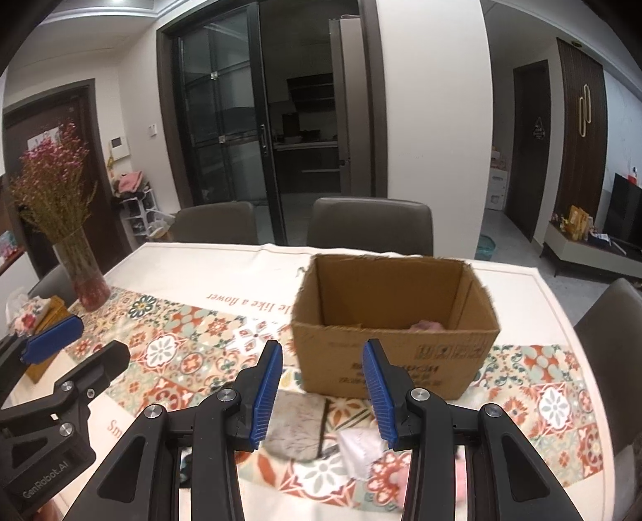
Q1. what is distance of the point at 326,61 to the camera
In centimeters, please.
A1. Approximately 265.0 cm

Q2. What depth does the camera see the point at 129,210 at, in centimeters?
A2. Approximately 169.1 cm

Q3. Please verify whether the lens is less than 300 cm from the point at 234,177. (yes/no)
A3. Yes

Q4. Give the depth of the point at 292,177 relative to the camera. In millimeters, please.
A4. Approximately 3493 mm

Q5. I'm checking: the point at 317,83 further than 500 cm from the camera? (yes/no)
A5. No

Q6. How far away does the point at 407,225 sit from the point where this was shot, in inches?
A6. Approximately 27.5 in

